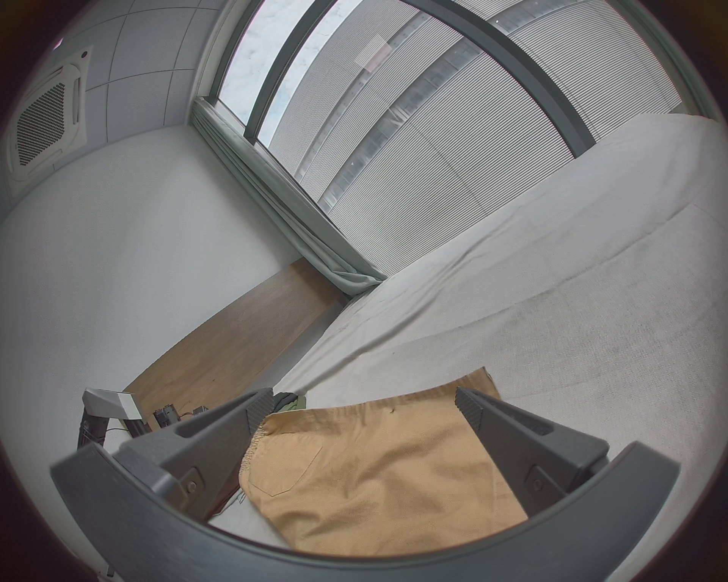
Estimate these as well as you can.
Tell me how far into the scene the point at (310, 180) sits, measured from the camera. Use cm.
118.2 centimeters
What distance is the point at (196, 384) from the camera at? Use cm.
68.8 centimeters
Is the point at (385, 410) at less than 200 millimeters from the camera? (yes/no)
No
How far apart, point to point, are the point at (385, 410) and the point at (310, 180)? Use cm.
135.6 centimeters
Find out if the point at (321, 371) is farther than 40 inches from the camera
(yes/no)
No
